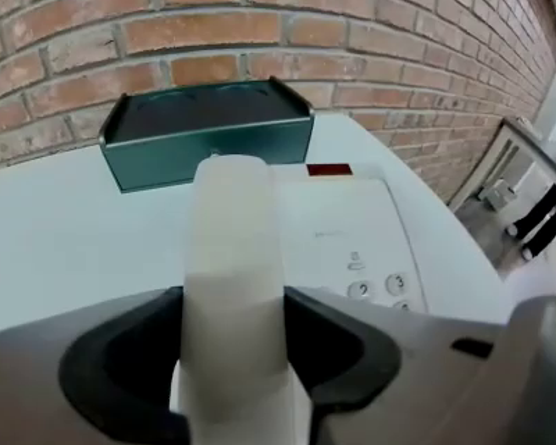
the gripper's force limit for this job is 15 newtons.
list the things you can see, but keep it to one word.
telephone

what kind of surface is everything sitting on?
it's all on a smooth white tabletop.

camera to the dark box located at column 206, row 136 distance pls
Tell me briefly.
The dark box located at column 206, row 136 sits about 0.202 m away.

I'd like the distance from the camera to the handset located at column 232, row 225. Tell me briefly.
The handset located at column 232, row 225 sits about 0.114 m away.

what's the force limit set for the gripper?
it's set to 15 newtons.

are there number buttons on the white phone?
yes, there are

